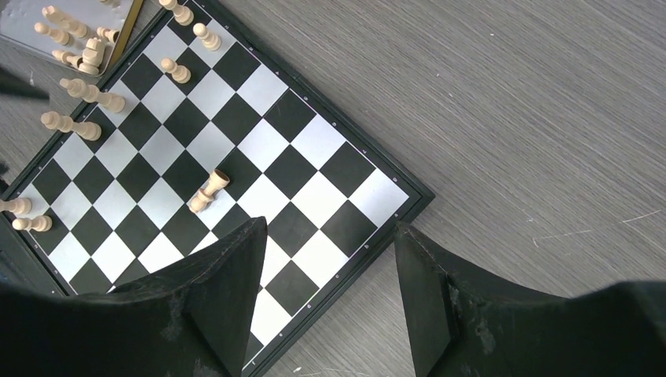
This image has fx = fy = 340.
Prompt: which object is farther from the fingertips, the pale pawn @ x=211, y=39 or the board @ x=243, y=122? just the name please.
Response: pale pawn

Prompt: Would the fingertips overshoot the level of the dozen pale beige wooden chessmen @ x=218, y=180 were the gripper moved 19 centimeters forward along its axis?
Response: Yes.

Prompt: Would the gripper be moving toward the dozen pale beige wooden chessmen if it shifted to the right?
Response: No.

